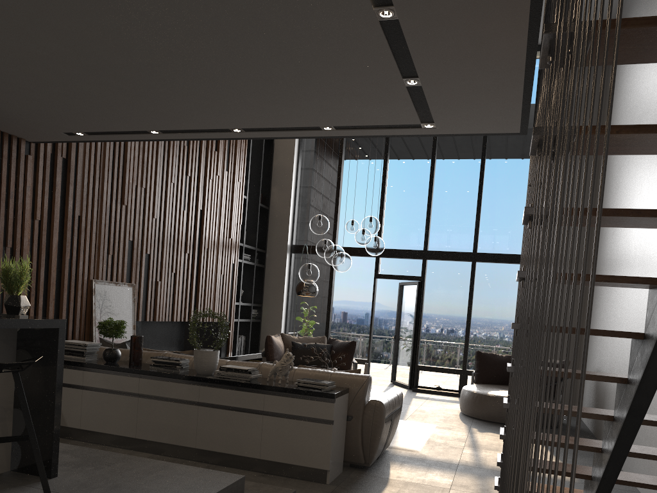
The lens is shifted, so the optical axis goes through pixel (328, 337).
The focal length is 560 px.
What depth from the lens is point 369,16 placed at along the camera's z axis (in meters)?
2.52

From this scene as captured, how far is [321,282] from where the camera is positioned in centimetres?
1071

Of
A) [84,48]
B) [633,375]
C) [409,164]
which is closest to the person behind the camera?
[633,375]

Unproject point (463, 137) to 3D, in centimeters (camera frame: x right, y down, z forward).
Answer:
(237, -353, 986)

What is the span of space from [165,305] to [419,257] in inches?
185

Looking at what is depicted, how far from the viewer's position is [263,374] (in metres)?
4.84

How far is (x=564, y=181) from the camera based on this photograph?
89 cm

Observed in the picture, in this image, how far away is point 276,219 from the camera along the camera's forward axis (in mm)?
10660

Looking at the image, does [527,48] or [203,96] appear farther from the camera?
[203,96]

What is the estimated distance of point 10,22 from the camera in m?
2.84

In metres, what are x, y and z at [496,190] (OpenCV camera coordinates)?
(2.91, -2.54, 9.71)

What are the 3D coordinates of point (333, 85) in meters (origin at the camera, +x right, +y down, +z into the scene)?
(0.03, -1.49, 3.32)

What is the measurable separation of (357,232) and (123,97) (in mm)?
2978

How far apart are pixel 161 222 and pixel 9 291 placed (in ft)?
14.2

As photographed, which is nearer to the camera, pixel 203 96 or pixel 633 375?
pixel 633 375

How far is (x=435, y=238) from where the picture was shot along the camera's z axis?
32.9 ft

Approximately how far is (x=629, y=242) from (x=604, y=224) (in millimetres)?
4521

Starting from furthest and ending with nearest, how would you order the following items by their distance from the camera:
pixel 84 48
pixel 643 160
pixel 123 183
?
pixel 123 183 → pixel 643 160 → pixel 84 48

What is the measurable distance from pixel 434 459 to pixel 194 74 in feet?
12.4

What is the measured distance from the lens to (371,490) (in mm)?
4219

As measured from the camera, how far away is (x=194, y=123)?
4.25 m

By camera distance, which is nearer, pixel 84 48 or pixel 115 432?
pixel 84 48

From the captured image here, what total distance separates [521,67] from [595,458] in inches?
87.9
